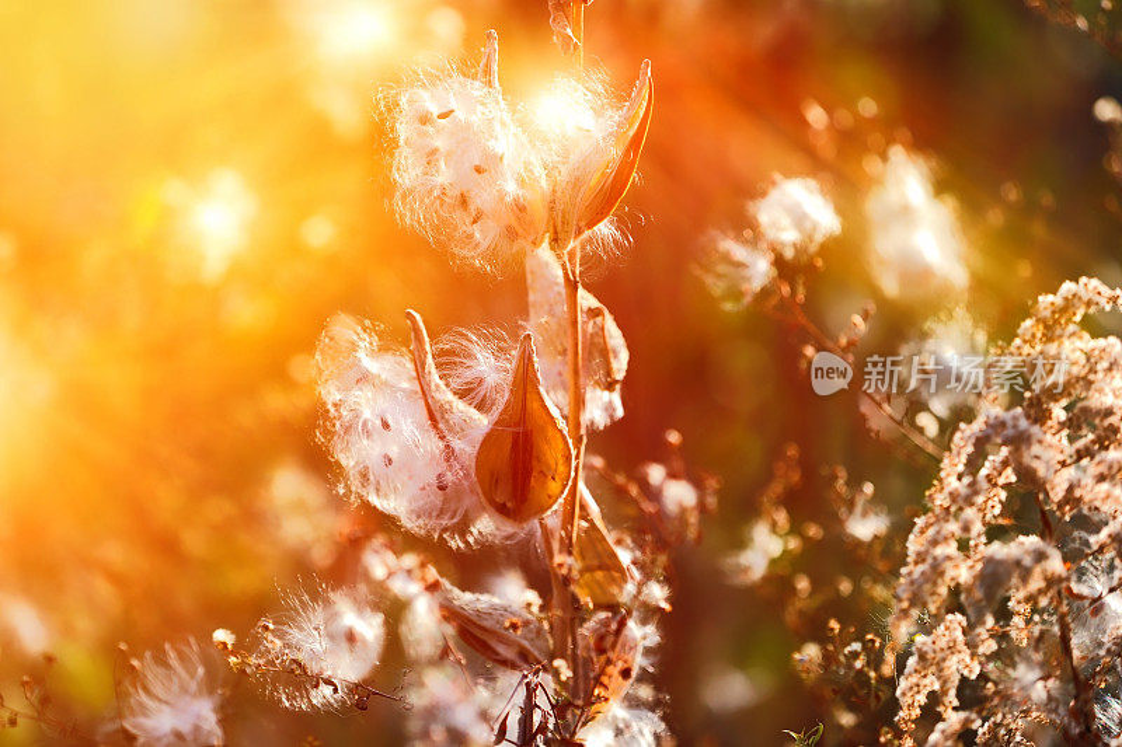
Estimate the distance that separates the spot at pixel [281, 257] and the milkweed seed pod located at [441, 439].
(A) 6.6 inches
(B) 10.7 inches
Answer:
B
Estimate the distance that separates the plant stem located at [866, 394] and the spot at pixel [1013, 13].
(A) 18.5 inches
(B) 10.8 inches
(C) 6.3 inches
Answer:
B
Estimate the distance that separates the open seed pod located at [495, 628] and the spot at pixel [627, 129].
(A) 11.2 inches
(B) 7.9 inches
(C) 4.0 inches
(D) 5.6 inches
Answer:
B
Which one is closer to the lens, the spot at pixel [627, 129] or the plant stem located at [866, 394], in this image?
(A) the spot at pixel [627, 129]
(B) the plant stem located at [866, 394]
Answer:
A
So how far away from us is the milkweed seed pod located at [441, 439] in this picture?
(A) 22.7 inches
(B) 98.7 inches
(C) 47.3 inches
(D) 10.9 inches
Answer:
A
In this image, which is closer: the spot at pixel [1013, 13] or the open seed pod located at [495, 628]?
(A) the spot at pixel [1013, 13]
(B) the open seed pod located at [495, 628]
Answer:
B
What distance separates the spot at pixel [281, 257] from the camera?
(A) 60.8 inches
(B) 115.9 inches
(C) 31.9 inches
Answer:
C
